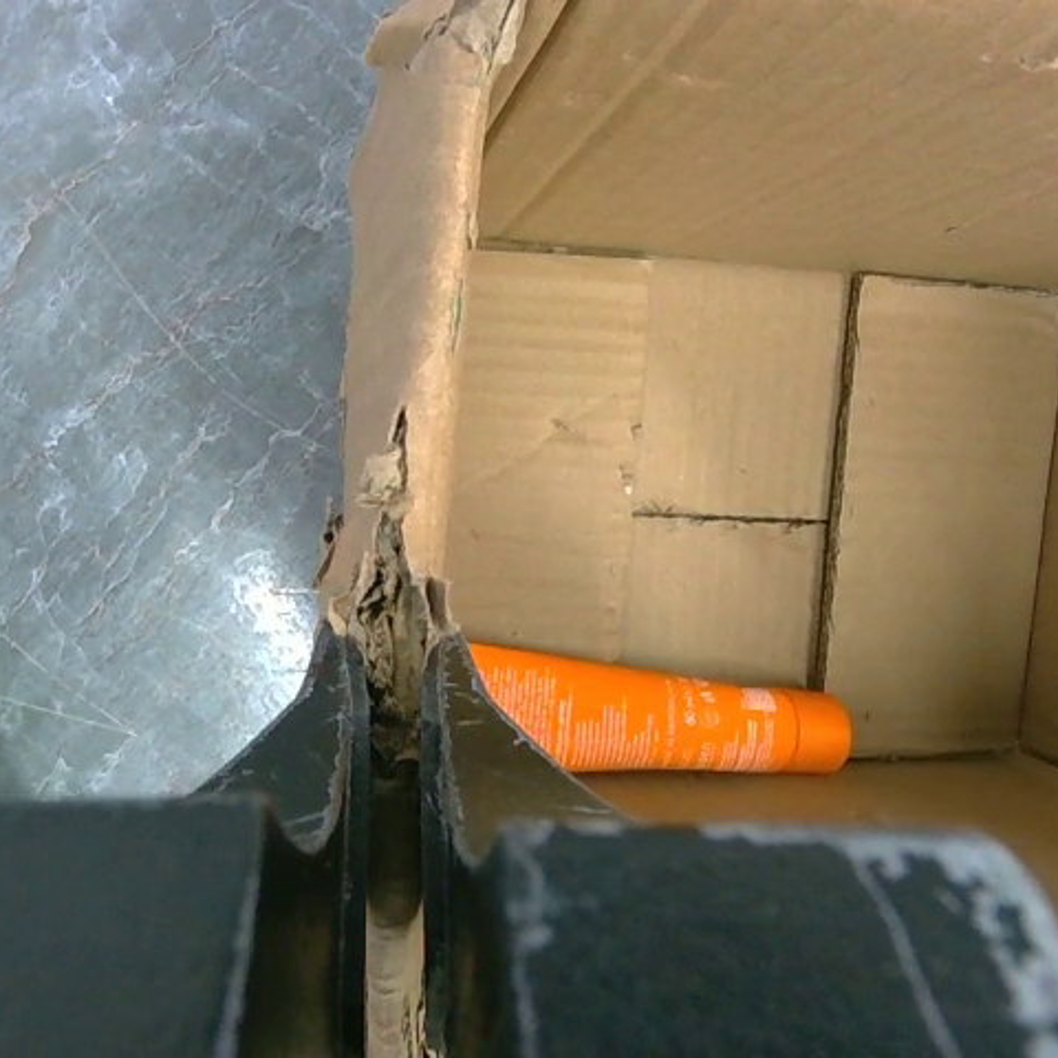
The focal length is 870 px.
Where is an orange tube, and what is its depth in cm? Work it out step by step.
Pixel: (600, 717)
Edge pixels: (651, 768), (664, 676)
Size in pixels = √((664 - 651)² + (768 - 676)²) = 93 px
Actual size ≈ 3.2 cm
Distance = focal length · actual size / size in pixels = 870 · 3.2 / 93 = 29.9 cm
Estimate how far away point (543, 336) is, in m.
0.300
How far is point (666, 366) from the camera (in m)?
0.307
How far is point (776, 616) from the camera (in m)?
0.326
